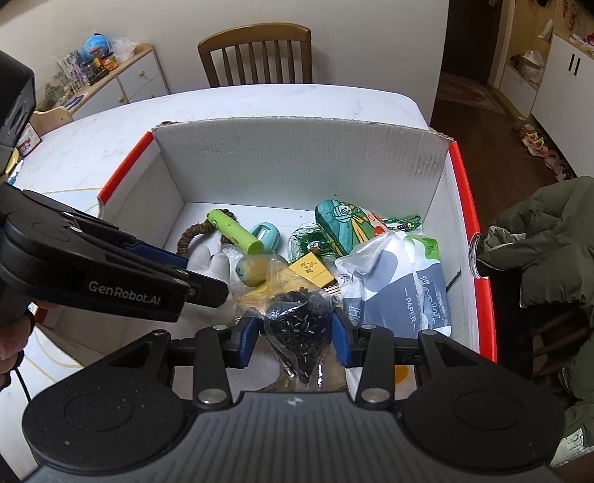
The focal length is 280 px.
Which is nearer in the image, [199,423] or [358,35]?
[199,423]

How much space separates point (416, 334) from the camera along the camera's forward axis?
0.451ft

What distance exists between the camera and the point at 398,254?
0.17 metres

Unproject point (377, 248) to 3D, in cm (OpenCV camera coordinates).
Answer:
(5.5, 0.0, 17.9)

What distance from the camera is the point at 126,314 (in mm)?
93

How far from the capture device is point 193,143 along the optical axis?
23.9 centimetres

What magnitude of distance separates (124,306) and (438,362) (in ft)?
0.36

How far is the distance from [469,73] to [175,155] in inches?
118.68

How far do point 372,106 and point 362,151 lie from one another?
25.7cm

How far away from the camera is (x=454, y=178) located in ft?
0.55

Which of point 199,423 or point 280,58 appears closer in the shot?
point 199,423

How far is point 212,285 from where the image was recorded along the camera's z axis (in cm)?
16.8

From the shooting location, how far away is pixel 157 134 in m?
0.23

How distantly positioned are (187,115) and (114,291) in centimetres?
46.5

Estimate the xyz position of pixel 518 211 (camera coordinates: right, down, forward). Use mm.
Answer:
(513, -82, 479)

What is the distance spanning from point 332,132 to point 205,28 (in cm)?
114.4

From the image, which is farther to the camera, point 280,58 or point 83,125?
point 280,58

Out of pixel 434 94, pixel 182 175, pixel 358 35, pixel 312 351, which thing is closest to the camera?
pixel 312 351

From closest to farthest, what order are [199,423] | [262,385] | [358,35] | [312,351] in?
[199,423] → [312,351] → [262,385] → [358,35]

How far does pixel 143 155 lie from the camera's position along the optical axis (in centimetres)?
22.5

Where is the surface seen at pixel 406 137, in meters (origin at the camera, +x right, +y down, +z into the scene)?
(0.087, -0.086, 0.191)

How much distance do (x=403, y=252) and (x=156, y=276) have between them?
0.14 metres

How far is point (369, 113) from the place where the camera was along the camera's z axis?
0.39 meters
